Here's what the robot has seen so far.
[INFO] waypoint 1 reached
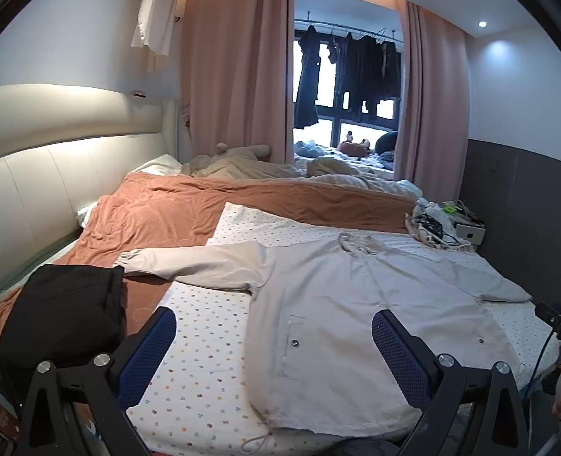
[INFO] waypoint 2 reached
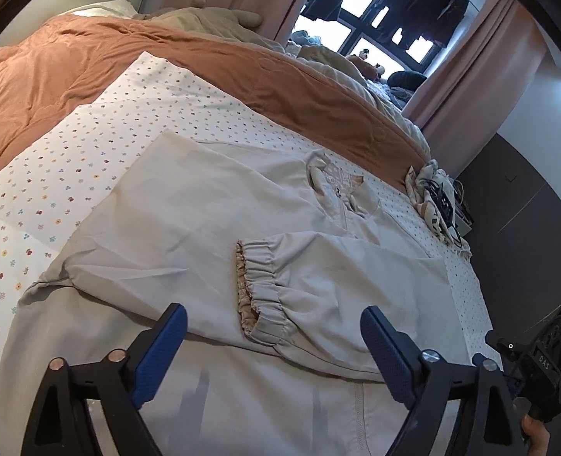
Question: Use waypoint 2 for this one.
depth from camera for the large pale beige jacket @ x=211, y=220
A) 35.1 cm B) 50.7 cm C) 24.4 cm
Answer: C) 24.4 cm

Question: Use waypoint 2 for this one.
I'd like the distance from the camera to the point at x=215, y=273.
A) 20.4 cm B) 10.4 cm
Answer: A) 20.4 cm

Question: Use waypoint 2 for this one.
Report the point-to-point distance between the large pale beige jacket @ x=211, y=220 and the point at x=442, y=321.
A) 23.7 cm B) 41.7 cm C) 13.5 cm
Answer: B) 41.7 cm

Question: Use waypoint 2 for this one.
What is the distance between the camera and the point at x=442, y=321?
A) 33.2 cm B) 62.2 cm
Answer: A) 33.2 cm

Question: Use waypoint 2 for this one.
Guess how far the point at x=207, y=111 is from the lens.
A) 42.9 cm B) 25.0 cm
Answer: A) 42.9 cm

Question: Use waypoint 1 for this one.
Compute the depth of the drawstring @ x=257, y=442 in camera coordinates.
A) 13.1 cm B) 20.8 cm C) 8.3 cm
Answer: B) 20.8 cm

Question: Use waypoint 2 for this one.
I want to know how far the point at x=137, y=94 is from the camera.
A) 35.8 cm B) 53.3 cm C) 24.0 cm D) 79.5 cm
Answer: A) 35.8 cm

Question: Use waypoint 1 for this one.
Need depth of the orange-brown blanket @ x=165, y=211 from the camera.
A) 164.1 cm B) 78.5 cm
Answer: B) 78.5 cm

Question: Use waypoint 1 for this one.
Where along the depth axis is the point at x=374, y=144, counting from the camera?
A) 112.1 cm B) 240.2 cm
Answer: B) 240.2 cm

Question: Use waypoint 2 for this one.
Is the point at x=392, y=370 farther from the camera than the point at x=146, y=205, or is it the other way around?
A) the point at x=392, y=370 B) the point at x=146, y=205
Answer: B) the point at x=146, y=205

